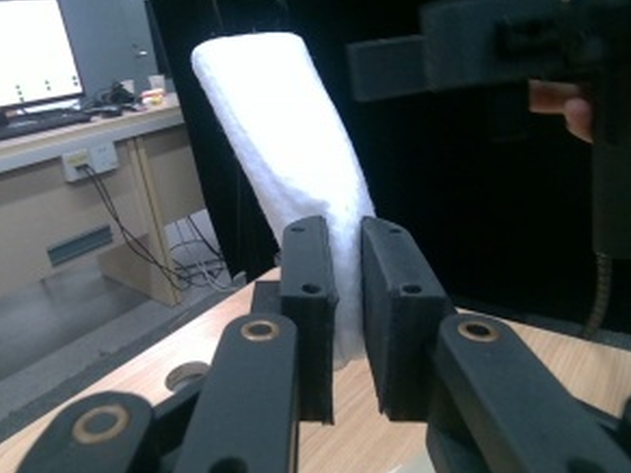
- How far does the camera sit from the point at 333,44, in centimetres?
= 107.4
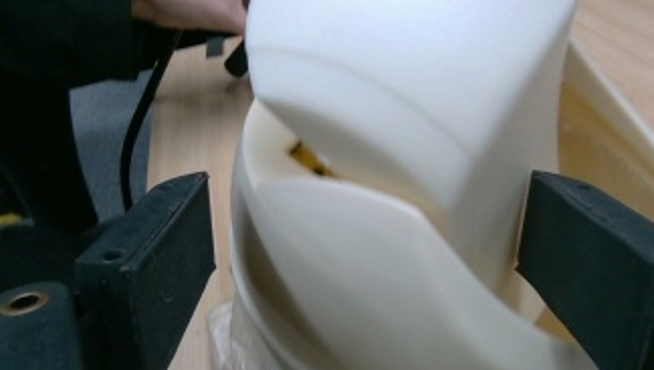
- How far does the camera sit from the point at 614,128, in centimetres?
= 13.7
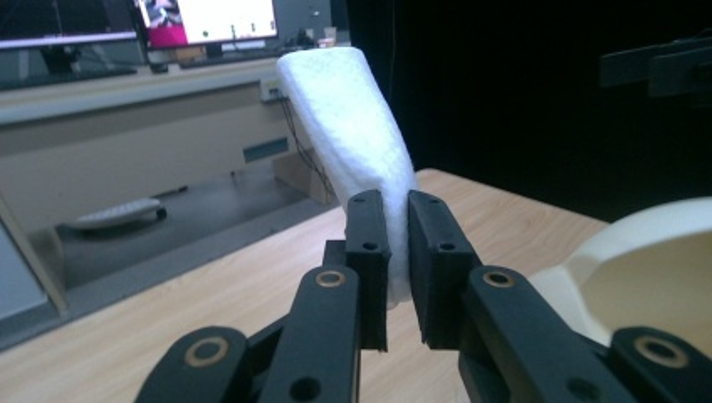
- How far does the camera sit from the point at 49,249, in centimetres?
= 138.0
